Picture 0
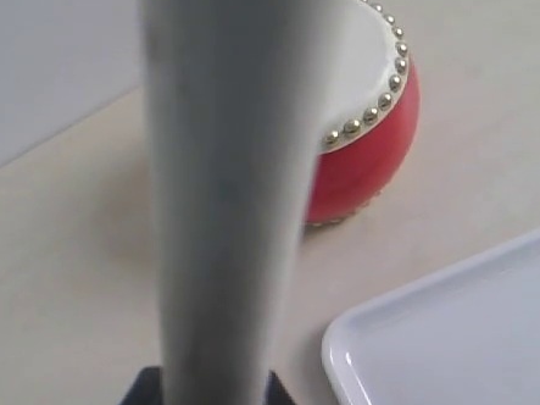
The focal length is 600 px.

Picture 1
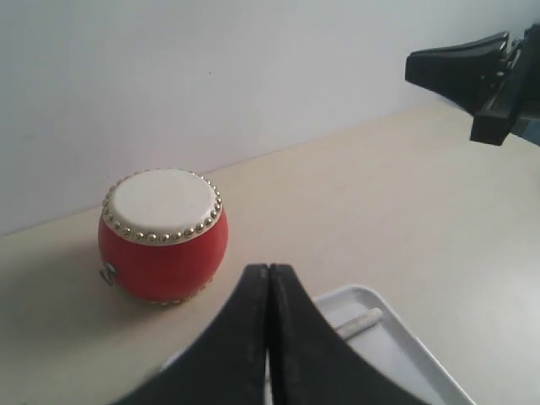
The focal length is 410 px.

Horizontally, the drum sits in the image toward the left.
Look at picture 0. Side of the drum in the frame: right.
